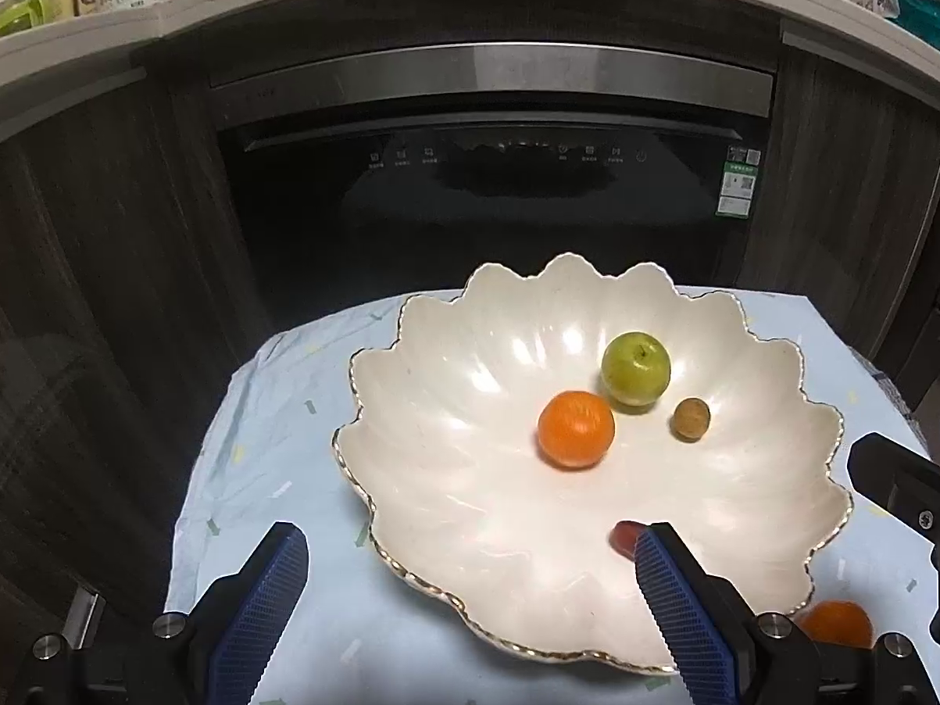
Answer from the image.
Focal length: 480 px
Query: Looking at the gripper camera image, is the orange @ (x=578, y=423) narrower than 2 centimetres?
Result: Nope.
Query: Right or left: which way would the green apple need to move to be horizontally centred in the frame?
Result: Left.
